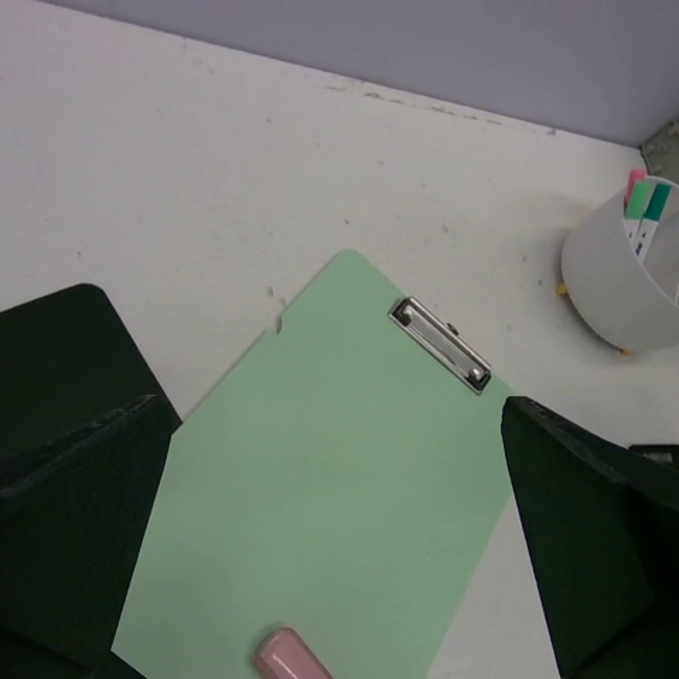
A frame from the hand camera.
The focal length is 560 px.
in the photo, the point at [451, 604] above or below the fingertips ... below
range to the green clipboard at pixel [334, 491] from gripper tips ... 22.9 cm
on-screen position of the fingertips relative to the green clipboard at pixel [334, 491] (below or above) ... above
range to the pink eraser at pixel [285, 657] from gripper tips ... 22.0 cm
